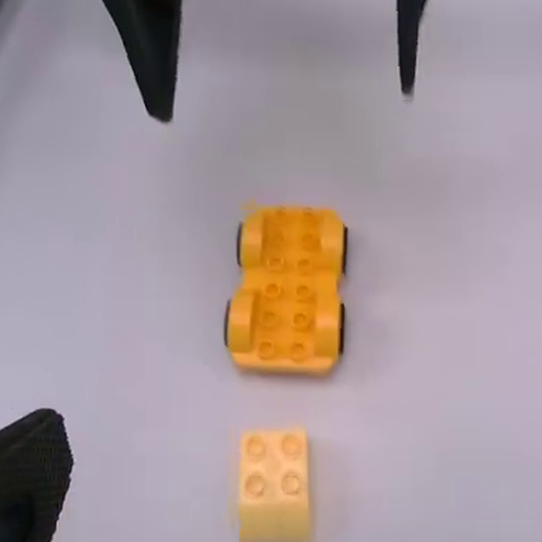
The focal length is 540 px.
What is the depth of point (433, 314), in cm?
30.4
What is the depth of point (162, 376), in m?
0.285
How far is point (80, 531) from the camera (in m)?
0.249
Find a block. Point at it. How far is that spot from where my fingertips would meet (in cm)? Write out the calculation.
Where the fingertips would meet: pixel (327, 437), depth ≈ 9.5 cm
Block: pixel (274, 456), depth ≈ 24.9 cm
Forward = object depth − fingertip depth = 24.9 − 9.5 = 15.4 cm
Right of the fingertips ≈ -2.4 cm
Down from the fingertips ≈ 6.6 cm
Distance = √(forward² + right² + down²) = √(15.4² + (-2.4)² + 6.6²) = 16.9 cm
